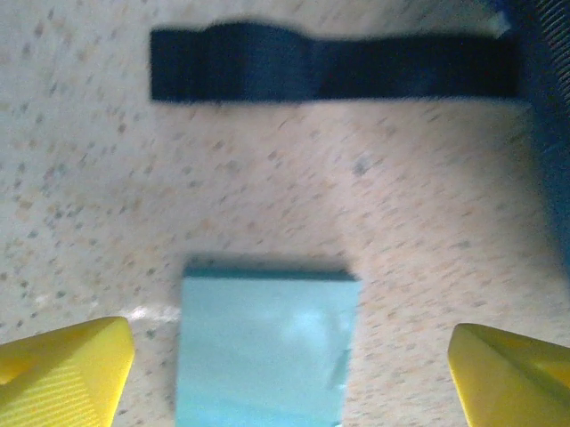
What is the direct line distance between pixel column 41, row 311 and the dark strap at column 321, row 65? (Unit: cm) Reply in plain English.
The distance from pixel column 41, row 311 to the dark strap at column 321, row 65 is 14.6 cm.

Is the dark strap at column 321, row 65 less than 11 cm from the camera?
No.

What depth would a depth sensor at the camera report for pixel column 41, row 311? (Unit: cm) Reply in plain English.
In this image, the depth of pixel column 41, row 311 is roughly 13.5 cm.

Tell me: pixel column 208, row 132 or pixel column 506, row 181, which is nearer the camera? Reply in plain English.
Looking at pixel column 208, row 132 and pixel column 506, row 181, the camera sits closer to pixel column 208, row 132.

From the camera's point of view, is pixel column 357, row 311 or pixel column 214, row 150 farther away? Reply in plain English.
Between pixel column 214, row 150 and pixel column 357, row 311, the one lying at greater depth is pixel column 357, row 311.

